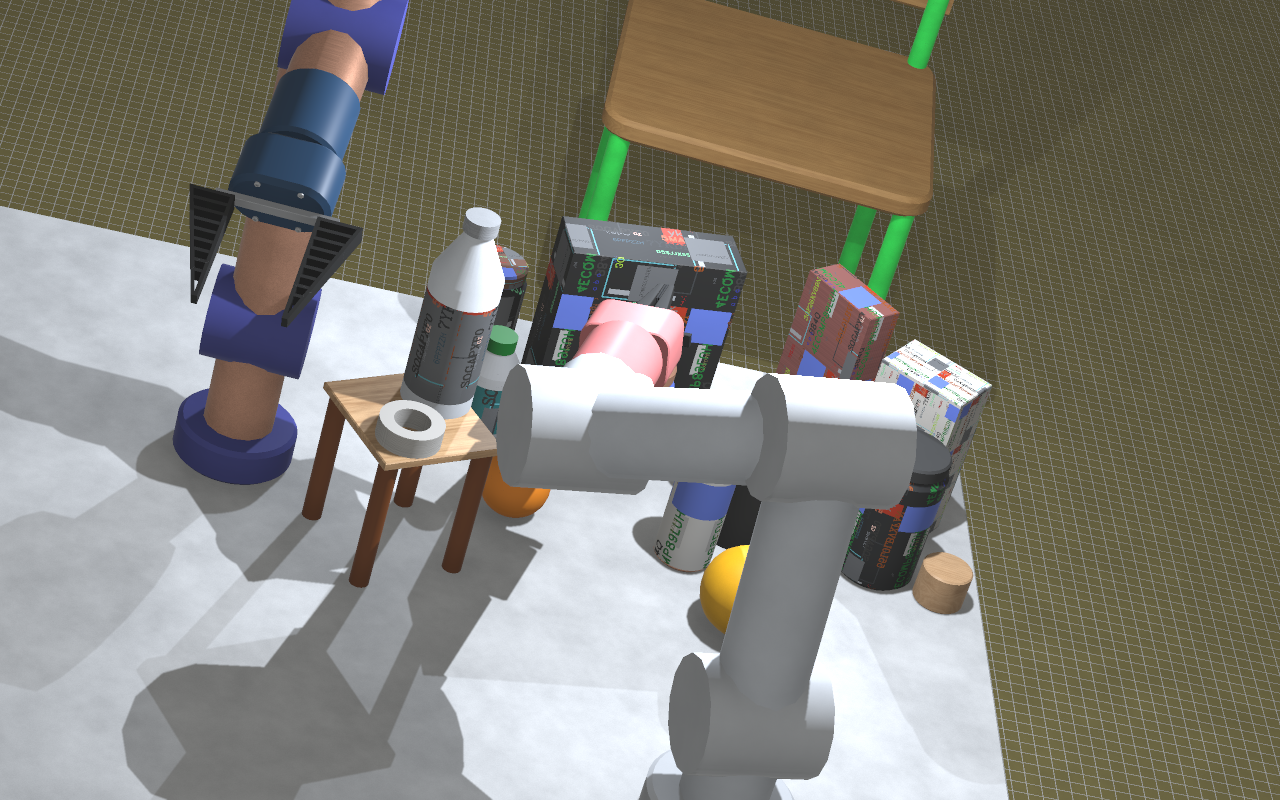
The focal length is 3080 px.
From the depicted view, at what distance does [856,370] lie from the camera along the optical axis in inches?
113.00

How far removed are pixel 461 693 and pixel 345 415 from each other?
0.836ft

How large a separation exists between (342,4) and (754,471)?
500 millimetres

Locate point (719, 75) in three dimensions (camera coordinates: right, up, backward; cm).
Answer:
(10.6, 43.2, -410.3)

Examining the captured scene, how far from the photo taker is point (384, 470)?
2.539 metres

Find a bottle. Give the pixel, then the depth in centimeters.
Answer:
(456, 319), 255.4 centimeters

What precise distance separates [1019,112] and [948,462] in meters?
2.648

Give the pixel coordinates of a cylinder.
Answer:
[942, 583]

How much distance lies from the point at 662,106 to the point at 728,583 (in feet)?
4.740

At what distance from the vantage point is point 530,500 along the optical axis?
8.938 feet

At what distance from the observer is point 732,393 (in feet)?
7.648

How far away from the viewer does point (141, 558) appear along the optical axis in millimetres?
2573

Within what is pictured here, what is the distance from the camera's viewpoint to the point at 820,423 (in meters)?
2.257

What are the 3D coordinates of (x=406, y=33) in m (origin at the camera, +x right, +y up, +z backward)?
(-0.377, 0.592, -4.979)

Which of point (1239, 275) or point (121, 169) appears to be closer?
point (121, 169)

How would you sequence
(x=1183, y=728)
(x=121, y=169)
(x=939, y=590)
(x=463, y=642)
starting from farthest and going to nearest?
(x=121, y=169) → (x=1183, y=728) → (x=939, y=590) → (x=463, y=642)

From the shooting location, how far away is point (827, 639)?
2724 millimetres

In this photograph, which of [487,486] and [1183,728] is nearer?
[487,486]

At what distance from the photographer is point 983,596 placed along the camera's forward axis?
13.389ft
